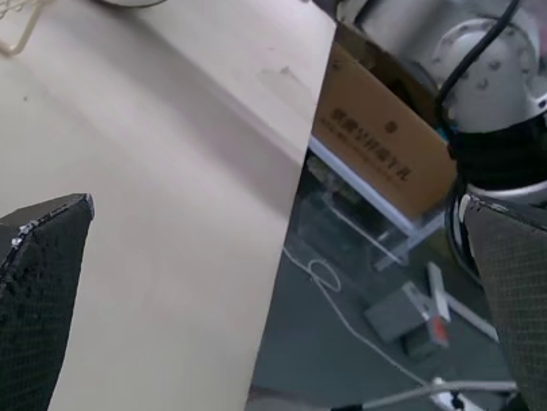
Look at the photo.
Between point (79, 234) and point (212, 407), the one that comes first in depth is point (79, 234).
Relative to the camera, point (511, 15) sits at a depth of 12.0 inches.
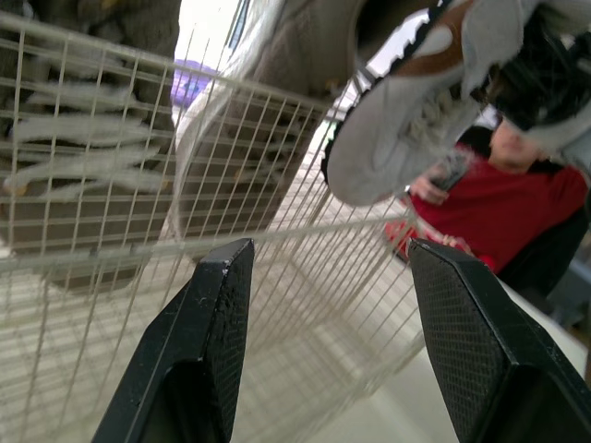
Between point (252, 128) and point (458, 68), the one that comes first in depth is point (458, 68).
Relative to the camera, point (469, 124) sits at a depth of 8.1 inches.
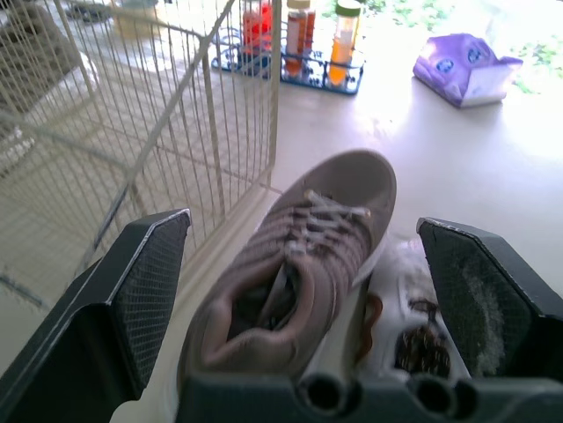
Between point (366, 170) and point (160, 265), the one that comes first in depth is point (160, 265).
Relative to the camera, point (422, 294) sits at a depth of 8.4 inches.
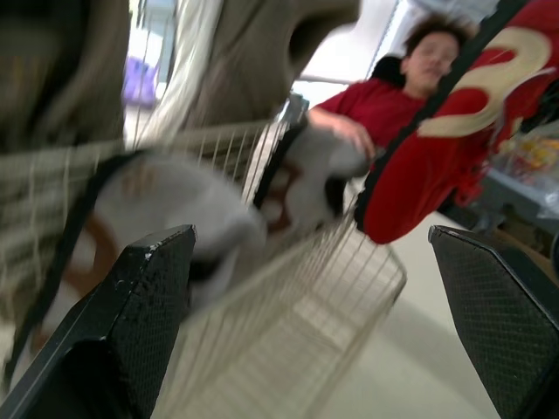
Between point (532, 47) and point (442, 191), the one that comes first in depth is point (532, 47).
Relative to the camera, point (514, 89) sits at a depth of 6.4 inches.
